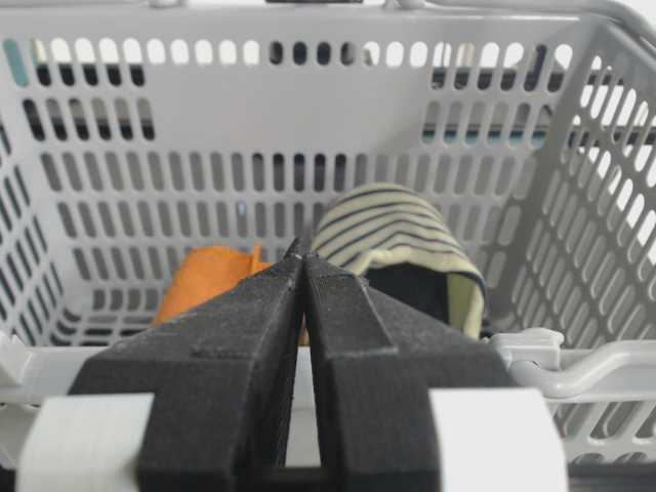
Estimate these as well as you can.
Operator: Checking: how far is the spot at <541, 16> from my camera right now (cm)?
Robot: Measured from the camera, the spot at <541, 16> is 38.6 cm away.
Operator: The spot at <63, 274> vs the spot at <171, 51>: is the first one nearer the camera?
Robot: No.
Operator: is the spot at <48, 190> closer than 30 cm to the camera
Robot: No.
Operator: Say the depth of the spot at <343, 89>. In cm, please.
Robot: The camera's distance to the spot at <343, 89> comes out to 42.1 cm.
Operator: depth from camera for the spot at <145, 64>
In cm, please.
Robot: In this image, the depth of the spot at <145, 64> is roughly 40.3 cm.
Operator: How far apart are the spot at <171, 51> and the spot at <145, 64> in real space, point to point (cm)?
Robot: The direct distance between the spot at <171, 51> and the spot at <145, 64> works out to 1.9 cm.
